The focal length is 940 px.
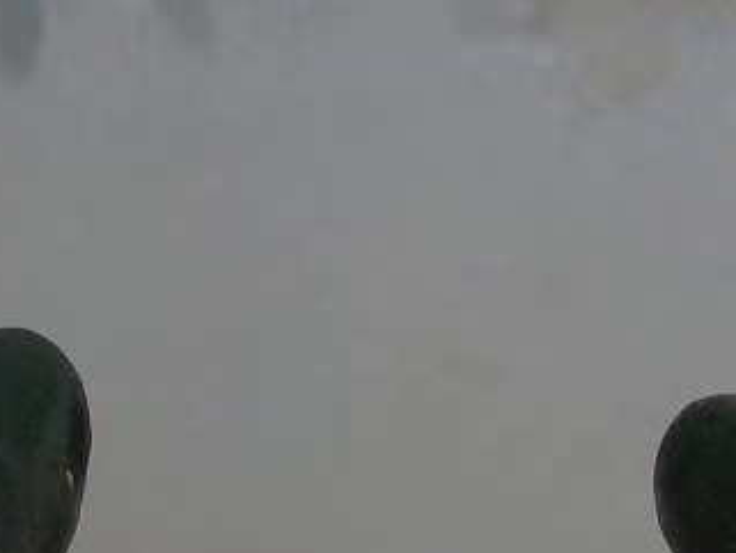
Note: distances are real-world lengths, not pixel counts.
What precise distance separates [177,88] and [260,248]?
6.1cm

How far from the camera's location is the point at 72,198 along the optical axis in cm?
28.9

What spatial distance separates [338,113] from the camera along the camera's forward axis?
1.003 feet

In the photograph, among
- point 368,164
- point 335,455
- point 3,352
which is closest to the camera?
point 3,352

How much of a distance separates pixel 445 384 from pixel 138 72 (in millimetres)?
169

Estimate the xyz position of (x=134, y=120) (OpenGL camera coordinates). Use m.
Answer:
(-0.071, 0.047, -0.285)

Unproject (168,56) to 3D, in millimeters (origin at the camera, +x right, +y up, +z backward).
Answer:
(-59, 65, -281)

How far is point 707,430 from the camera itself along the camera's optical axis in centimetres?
9.9

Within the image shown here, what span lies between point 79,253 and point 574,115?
176 millimetres

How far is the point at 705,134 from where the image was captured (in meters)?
0.35

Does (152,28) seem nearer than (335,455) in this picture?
Yes

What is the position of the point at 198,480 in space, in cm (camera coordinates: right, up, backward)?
(-6.5, -7.9, -35.1)

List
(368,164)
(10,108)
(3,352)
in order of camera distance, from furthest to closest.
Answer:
(368,164) → (10,108) → (3,352)

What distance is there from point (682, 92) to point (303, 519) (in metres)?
0.22

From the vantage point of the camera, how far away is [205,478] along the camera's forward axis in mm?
351

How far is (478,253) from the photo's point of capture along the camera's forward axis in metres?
0.35

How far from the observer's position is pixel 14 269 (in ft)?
0.96

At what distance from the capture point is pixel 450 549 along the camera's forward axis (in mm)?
407

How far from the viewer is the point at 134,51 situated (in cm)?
27.7

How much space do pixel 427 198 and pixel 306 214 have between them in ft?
0.14

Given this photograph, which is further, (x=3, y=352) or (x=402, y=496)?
(x=402, y=496)

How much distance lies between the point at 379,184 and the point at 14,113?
119 mm

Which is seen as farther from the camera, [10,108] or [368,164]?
[368,164]
